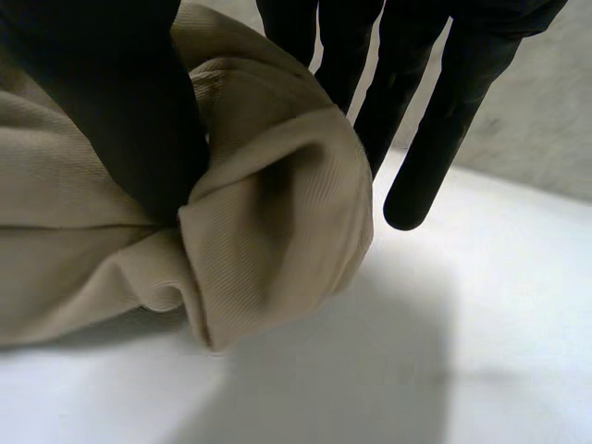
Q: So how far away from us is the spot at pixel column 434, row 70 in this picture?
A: 56.0 centimeters
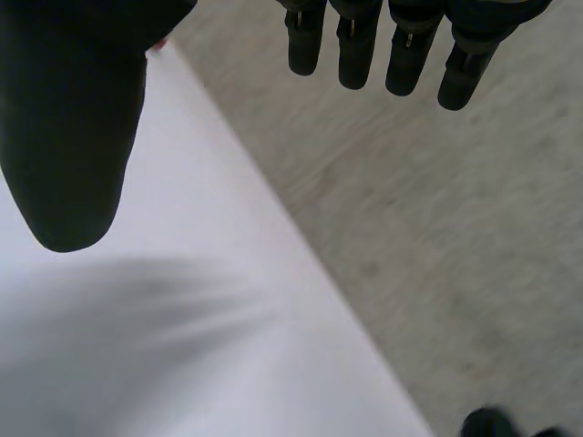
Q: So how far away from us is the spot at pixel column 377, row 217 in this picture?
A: 62.5 centimeters
